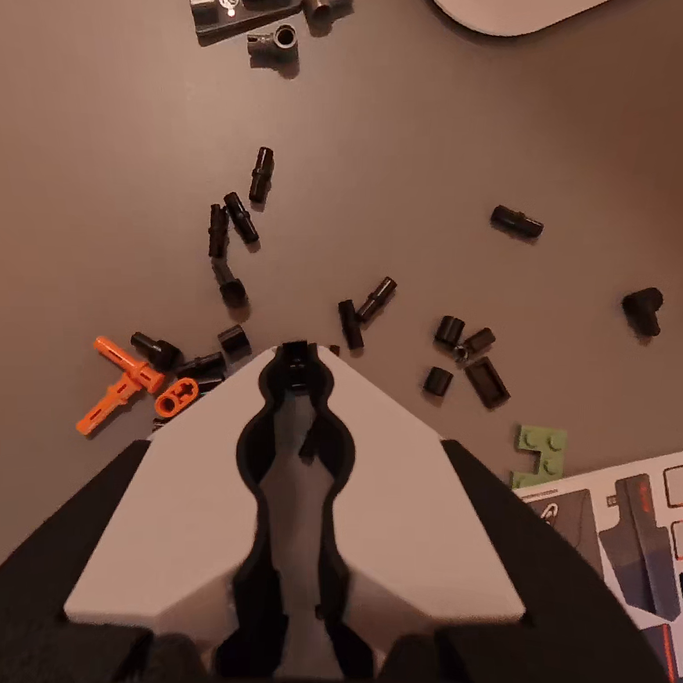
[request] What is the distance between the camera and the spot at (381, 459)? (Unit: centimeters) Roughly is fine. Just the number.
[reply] 9
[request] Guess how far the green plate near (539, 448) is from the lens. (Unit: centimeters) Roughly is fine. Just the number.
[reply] 16
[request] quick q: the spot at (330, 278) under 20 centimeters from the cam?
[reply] Yes.
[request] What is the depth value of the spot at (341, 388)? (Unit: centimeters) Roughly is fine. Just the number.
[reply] 11
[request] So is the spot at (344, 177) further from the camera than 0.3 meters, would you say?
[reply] No.
